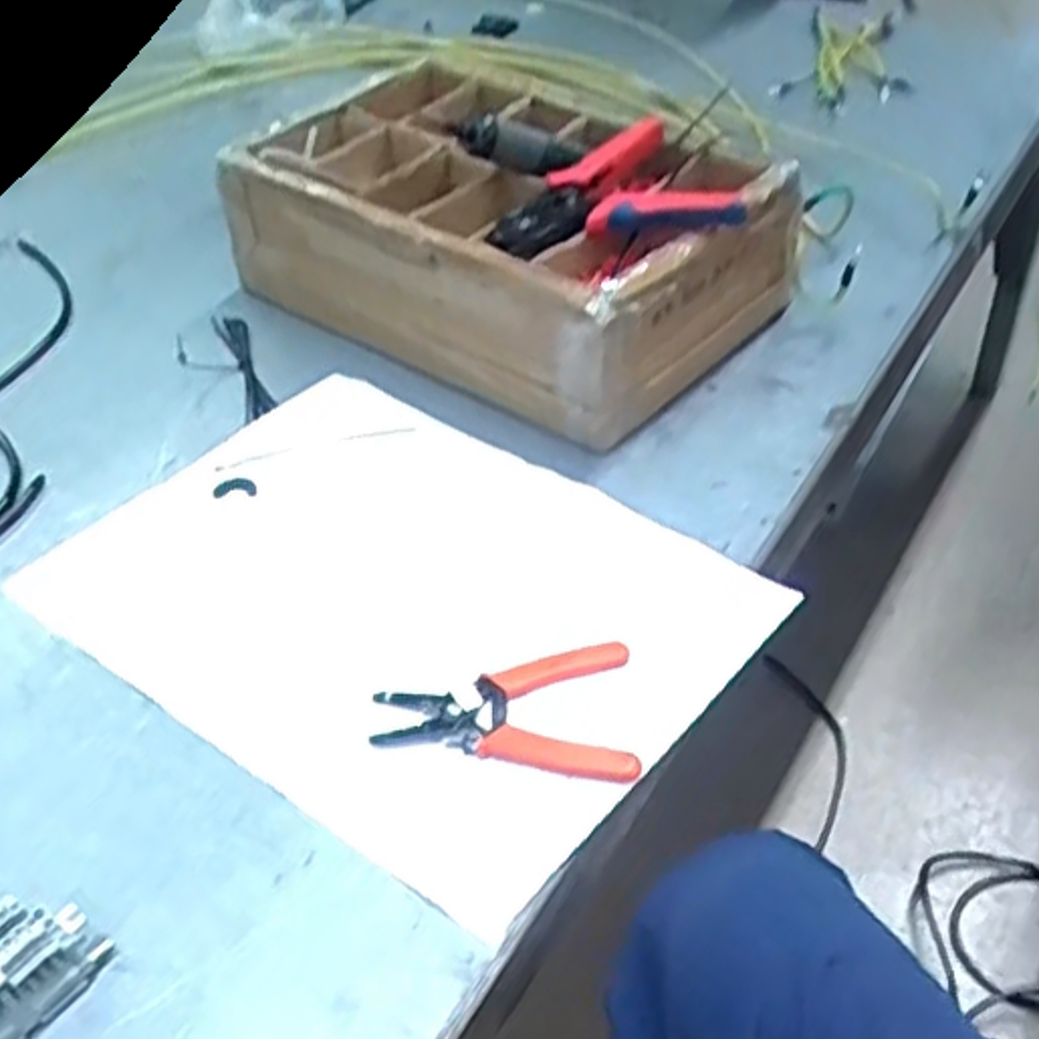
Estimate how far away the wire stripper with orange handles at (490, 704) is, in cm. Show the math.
Edges: (375, 695), (619, 669)
Physical size: about 14.0 cm
Size in pixels = sqrt((619 - 375)^2 + (695 - 669)^2) = 245 px
Focal length: about 1180 px
Distance = focal length * physical size / size in pixels = 1180 * 14.0 / 245 = 67.4 cm
